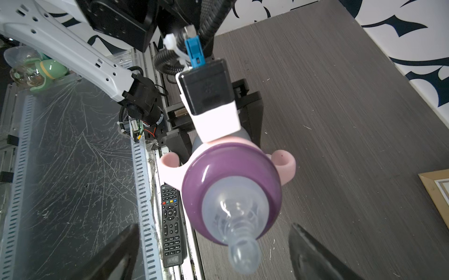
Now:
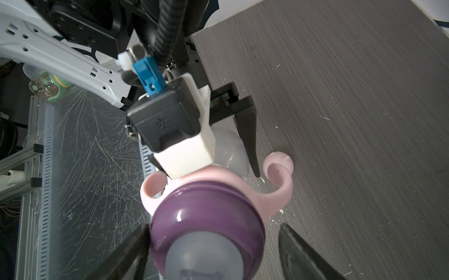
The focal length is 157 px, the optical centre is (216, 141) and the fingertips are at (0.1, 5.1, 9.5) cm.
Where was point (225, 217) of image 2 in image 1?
[254, 166]
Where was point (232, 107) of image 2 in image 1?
[242, 99]
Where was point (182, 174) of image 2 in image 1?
[211, 139]
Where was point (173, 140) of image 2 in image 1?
[211, 105]
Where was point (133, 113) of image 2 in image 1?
[186, 75]
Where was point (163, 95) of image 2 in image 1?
[212, 64]
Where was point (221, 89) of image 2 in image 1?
[235, 83]
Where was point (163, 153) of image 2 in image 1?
[201, 116]
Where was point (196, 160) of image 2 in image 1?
[227, 125]
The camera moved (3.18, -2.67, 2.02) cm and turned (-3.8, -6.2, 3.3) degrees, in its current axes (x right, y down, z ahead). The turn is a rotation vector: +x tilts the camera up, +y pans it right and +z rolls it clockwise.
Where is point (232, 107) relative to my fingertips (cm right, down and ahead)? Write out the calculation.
Match in image 1: (242, 99)
Lens distortion: small
Without the rotation = (242, 99) rotated by (3.8, 6.2, -3.3) degrees = (258, 84)
Disparity in x = 258 - 232 = 26 px
Pixels from centre = 258 - 216 = 42 px
Depth = (focal length * move right - pixels from centre * move ahead) / disparity = (157 * 3.18 - 42 * 2.02) / 26 = (499.26 - 84.84) / 26 = 414.42 / 26 = 15.9 cm
Right of the camera: about 1.6 cm
Down from the camera: about -3.2 cm
Offset = (right, down, depth) - fingertips = (1.6, -3.2, 15.9) - (0.1, 5.1, 9.5) = (1.5, -8.3, 6.4) cm
If I closed now, would that point be between the fingertips? no
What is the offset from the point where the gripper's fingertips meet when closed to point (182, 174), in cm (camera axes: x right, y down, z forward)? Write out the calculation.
Match in image 1: (211, 139)
Lens distortion: small
Without the rotation = (211, 139) rotated by (3.8, 6.2, -3.3) degrees = (228, 128)
Disparity in x = 228 - 182 = 46 px
Pixels from centre = 228 - 216 = 12 px
Depth = (focal length * move right - pixels from centre * move ahead) / disparity = (157 * 3.18 - 12 * 2.02) / 46 = (499.26 - 24.24) / 46 = 475.02 / 46 = 10.3 cm
Right of the camera: about -2.2 cm
Down from the camera: about 2.0 cm
Offset = (right, down, depth) - fingertips = (-2.2, 2.0, 10.3) - (0.1, 5.1, 9.5) = (-2.3, -3.1, 0.8) cm
If I closed now, would that point be between the fingertips? no
